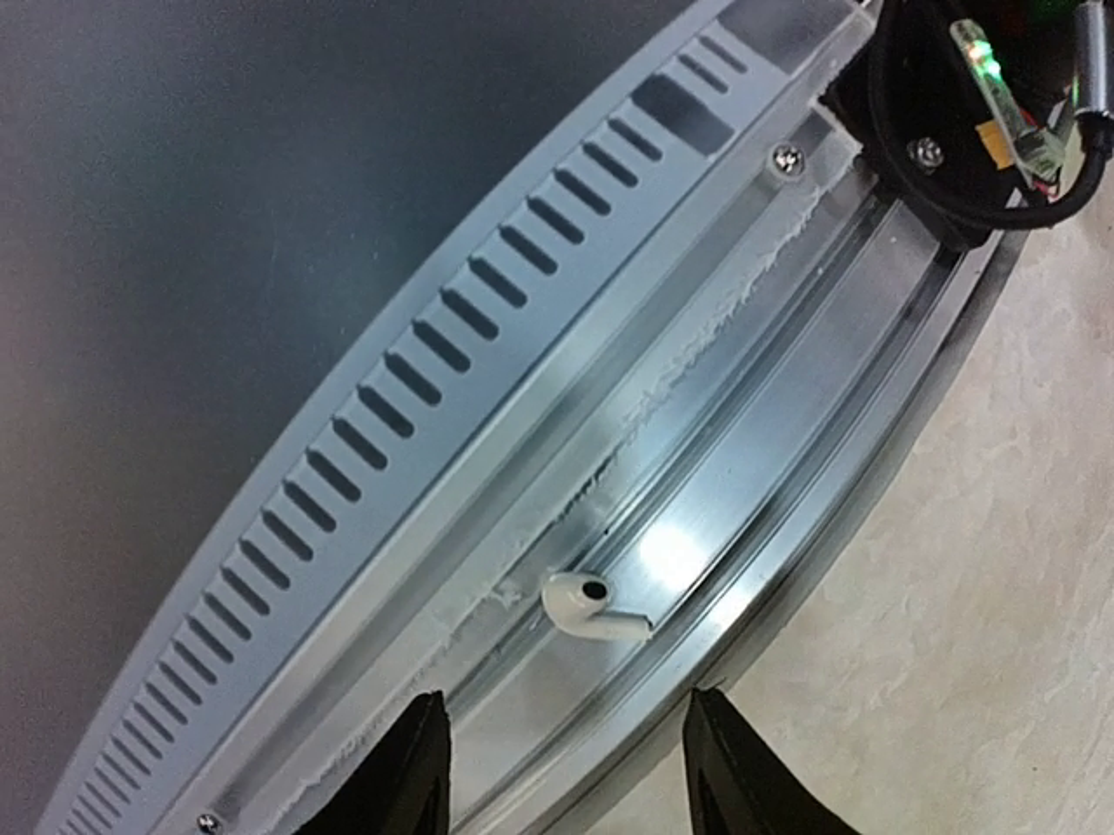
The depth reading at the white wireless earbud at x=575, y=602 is 14.7 cm.
